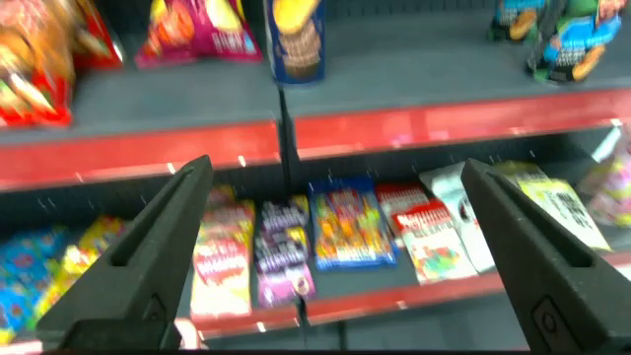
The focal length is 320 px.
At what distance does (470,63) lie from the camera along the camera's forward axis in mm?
408

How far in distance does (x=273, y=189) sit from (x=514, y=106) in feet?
1.832

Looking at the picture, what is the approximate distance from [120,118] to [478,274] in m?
0.668

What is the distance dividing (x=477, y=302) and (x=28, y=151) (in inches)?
44.40

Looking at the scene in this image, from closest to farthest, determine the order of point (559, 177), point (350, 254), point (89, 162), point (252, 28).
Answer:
1. point (89, 162)
2. point (252, 28)
3. point (350, 254)
4. point (559, 177)

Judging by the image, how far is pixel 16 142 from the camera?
30.0 centimetres

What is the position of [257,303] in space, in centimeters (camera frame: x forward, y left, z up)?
(59.9, 11.6, -22.4)

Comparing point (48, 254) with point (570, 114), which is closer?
point (570, 114)

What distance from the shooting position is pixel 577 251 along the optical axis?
0.082 m

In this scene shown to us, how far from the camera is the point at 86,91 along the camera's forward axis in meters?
0.376

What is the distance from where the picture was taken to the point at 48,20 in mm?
344

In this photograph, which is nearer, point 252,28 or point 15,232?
point 252,28

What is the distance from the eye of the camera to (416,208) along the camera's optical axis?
0.714m

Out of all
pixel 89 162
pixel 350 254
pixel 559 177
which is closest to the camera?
pixel 89 162

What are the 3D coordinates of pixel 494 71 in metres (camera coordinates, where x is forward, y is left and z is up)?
(0.389, -0.213, 0.137)

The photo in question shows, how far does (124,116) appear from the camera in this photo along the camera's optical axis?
1.066 ft

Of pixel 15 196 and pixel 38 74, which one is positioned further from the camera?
pixel 15 196

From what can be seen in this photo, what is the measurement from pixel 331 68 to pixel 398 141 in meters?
0.136

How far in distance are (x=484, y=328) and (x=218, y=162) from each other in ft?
3.252

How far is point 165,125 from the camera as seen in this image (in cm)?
30.9

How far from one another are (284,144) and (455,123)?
184mm

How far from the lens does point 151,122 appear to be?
312 millimetres

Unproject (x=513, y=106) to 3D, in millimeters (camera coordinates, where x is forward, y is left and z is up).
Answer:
(345, -209, 84)
